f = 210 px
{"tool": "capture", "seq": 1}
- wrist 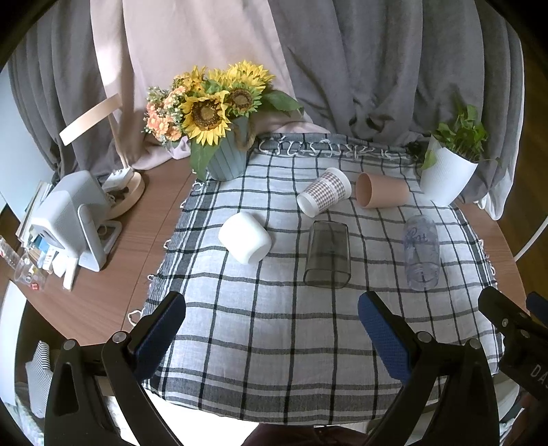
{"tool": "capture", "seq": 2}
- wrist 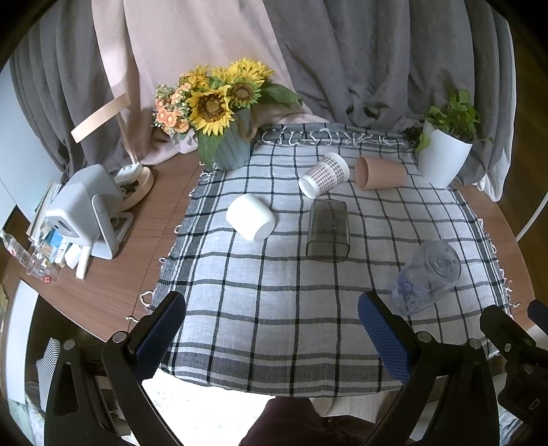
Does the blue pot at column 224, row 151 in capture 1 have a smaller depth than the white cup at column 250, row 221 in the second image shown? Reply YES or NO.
NO
